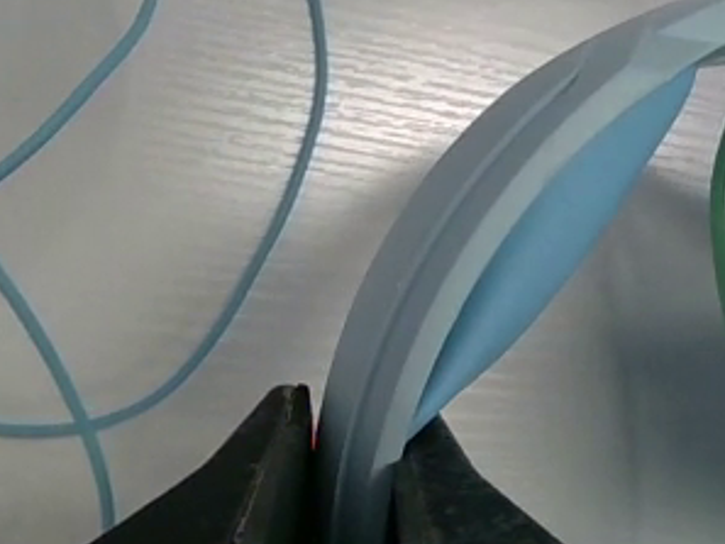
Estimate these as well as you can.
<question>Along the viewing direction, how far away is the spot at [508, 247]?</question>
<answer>It's 124 millimeters away.</answer>
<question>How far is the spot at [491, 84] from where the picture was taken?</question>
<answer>227 millimeters, roughly.</answer>
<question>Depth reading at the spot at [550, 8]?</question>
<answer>Around 232 millimeters.</answer>
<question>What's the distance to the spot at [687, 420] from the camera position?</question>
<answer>I'd estimate 234 millimeters.</answer>
